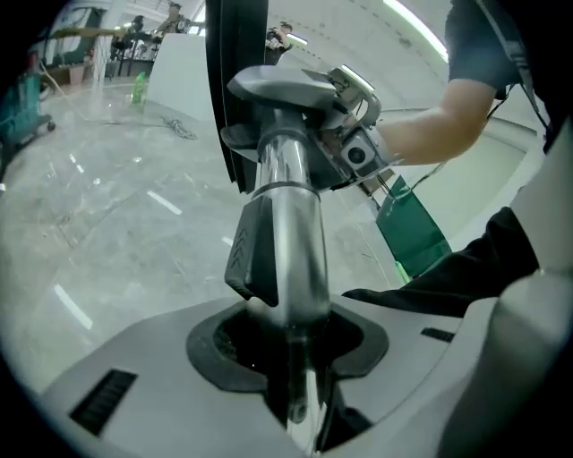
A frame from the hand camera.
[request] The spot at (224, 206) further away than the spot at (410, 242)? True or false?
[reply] False
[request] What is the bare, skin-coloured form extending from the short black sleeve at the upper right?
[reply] It is a person's arm.
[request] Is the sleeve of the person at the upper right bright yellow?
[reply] No, the sleeve is black.
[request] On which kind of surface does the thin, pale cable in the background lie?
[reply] On the glossy floor.
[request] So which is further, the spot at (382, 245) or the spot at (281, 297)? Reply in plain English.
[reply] Comparing the spot at (281, 297) and the spot at (382, 245), the more distant object is the spot at (382, 245).
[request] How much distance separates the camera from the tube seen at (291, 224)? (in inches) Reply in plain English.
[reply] The tube seen at (291, 224) sits 2.8 inches from the camera.
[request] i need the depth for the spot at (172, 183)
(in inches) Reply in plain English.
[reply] The image puts the spot at (172, 183) at a depth of 13.4 inches.
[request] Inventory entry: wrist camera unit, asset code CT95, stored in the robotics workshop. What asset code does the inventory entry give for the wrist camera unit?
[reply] The inventory entry gives the asset code CT95.
